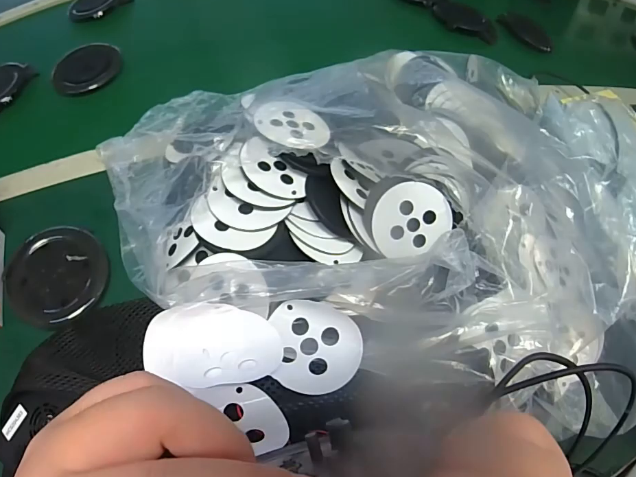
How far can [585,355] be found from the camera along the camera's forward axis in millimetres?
287

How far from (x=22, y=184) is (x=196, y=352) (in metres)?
0.28

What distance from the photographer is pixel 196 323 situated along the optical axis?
238mm

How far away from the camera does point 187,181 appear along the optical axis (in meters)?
0.28

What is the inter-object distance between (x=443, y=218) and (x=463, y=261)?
0.08 m

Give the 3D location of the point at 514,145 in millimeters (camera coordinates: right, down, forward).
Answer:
(180, -83, 346)

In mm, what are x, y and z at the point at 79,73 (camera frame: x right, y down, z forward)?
(-276, -207, 422)

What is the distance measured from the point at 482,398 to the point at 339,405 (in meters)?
0.09

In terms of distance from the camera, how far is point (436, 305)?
0.778 feet

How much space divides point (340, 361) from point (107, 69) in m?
0.43

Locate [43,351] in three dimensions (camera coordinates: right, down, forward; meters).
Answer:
(-0.200, 0.084, 0.256)

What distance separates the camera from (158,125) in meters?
0.35

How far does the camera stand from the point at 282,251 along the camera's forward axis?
0.29 meters

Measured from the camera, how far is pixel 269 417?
0.21 meters

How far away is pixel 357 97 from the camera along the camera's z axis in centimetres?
36.2

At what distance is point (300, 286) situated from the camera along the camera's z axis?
257 mm
